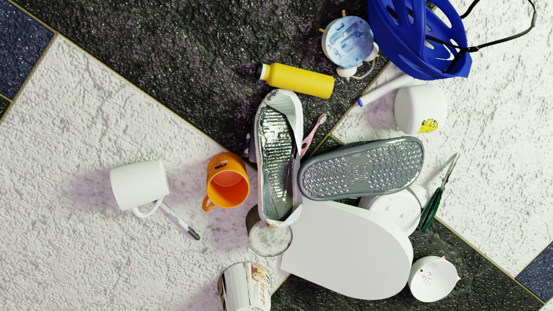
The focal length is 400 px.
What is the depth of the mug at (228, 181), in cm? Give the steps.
Opposite edges: (225, 152), (225, 208)
Physical size: about 10.7 cm
Size in pixels = 208 - 152 = 56 px
Distance from the camera = focal length * physical size / size in pixels = 400 * 10.7 / 56 = 76.4 cm
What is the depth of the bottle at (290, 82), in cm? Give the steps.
Opposite edges: (255, 70), (333, 88)
Physical size: about 14.7 cm
Size in pixels = sqrt((333 - 255)^2 + (88 - 70)^2) = 80 px
Distance from the camera = focal length * physical size / size in pixels = 400 * 14.7 / 80 = 73.5 cm
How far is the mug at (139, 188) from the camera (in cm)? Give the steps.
Opposite edges: (111, 188), (169, 188)
Physical size: about 10.9 cm
Size in pixels = 169 - 111 = 58 px
Distance from the camera = focal length * physical size / size in pixels = 400 * 10.9 / 58 = 75.2 cm
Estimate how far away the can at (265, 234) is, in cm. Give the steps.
Opposite edges: (245, 217), (289, 246)
Physical size: about 10.7 cm
Size in pixels = sqrt((289 - 245)^2 + (246 - 217)^2) = 53 px
Distance from the camera = focal length * physical size / size in pixels = 400 * 10.7 / 53 = 80.8 cm
